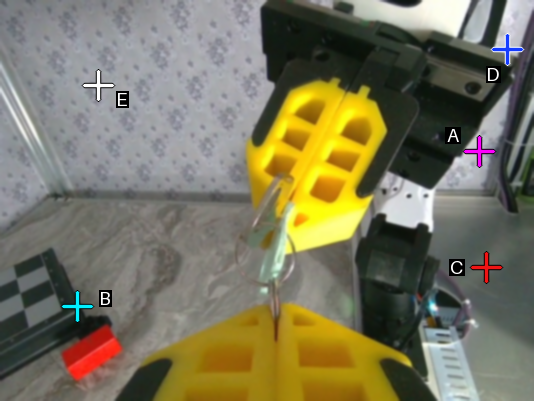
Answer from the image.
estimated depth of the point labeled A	63 cm
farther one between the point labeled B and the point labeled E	The point labeled E
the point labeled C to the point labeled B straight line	61 cm
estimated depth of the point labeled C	51 cm
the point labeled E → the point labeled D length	77 cm
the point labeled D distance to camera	54 cm
